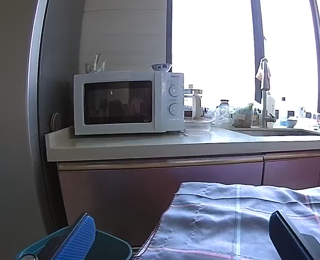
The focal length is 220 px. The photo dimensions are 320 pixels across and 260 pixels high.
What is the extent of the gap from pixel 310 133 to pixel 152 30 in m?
1.17

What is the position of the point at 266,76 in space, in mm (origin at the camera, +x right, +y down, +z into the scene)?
(558, -296, 1036)

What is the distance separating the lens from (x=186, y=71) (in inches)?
53.09

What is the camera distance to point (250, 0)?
1346 millimetres

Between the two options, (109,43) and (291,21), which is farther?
(291,21)

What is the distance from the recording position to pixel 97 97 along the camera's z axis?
83.0 cm

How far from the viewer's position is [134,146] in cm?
65.5

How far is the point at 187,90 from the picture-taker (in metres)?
1.16

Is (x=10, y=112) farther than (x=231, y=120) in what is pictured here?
No

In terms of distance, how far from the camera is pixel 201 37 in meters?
1.34

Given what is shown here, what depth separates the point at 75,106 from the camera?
0.81 m

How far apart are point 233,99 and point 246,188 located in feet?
3.04

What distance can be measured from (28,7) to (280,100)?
1443 millimetres

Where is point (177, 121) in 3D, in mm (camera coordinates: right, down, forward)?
(71, -35, 883)

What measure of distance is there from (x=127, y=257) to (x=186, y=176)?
39.5cm

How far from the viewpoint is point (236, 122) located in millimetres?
1212

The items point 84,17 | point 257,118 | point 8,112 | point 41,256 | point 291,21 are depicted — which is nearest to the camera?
point 41,256
